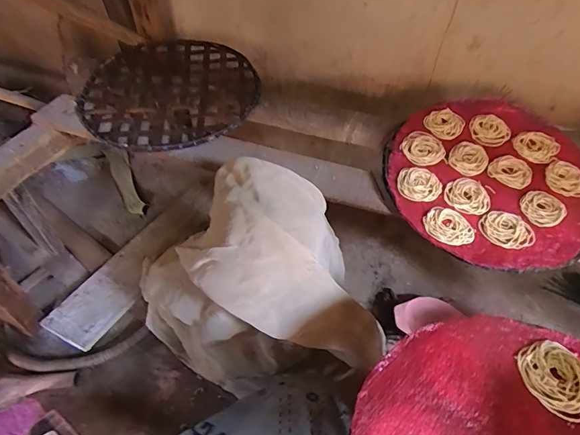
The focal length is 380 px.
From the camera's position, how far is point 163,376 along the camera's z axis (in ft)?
2.56

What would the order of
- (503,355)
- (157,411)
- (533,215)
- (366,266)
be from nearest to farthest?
(503,355) < (533,215) < (157,411) < (366,266)

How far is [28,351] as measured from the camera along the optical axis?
78.8 centimetres

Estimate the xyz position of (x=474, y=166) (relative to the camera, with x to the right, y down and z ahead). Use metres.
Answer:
(0.321, -0.089, 0.649)

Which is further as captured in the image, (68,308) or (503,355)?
(68,308)

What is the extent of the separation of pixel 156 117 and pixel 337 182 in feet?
1.24

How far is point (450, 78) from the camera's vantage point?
0.89m

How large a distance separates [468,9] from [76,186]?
1192mm

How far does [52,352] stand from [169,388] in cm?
25.4

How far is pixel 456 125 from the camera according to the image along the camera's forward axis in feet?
2.29

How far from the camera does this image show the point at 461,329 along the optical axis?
0.41 metres

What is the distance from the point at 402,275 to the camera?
94.5 centimetres

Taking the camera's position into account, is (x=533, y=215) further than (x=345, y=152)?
No

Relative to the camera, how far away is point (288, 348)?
61.5 cm

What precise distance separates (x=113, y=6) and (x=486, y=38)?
999 mm

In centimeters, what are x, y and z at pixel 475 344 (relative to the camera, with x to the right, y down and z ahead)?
(20.0, 13.7, 40.3)

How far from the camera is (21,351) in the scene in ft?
2.59

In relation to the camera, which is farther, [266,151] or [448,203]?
[266,151]

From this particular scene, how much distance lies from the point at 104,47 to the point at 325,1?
0.52 m

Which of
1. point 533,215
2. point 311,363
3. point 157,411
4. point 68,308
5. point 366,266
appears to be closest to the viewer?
point 533,215

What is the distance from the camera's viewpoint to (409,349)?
0.40 m

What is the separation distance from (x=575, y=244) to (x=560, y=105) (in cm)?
44.1

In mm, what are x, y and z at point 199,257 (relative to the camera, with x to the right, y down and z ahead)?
(-125, 56, 542)
